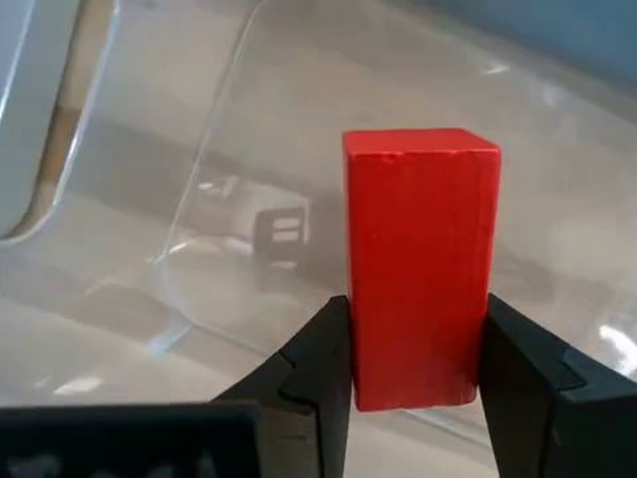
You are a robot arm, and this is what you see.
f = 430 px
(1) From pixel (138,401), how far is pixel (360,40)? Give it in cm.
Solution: 15.6 cm
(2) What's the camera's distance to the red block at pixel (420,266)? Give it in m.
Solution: 0.085 m
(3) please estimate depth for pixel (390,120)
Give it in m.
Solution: 0.142 m
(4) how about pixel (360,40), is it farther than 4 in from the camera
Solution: Yep
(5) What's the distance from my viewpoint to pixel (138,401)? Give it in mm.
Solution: 175 mm
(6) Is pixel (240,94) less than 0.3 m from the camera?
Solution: Yep
